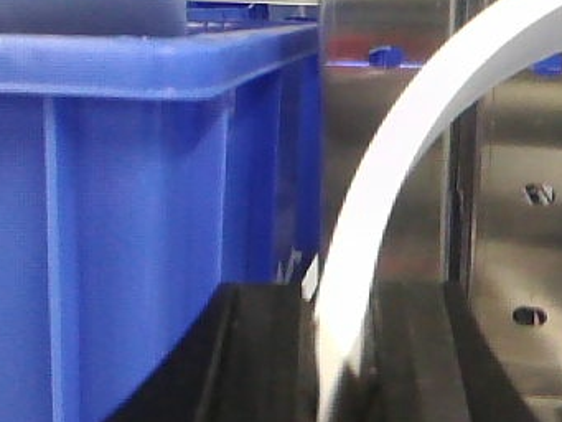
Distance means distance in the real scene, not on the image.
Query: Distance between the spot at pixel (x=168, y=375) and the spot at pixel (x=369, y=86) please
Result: 0.211 m
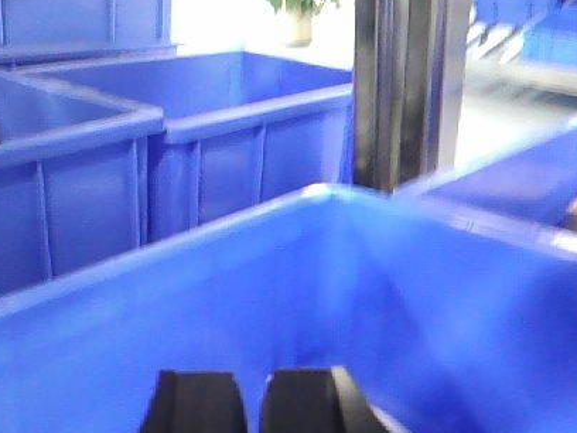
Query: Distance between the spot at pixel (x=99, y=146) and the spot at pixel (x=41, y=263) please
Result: 0.116 m
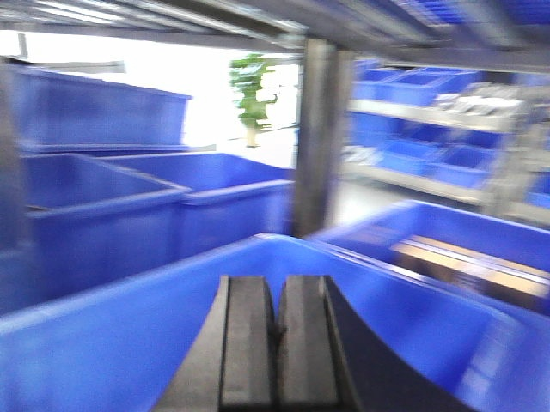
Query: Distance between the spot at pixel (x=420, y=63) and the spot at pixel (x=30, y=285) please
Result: 0.714 m
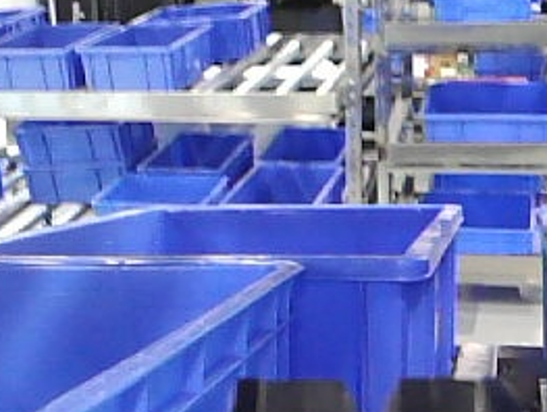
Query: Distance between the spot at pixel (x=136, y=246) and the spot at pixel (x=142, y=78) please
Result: 1.809 m
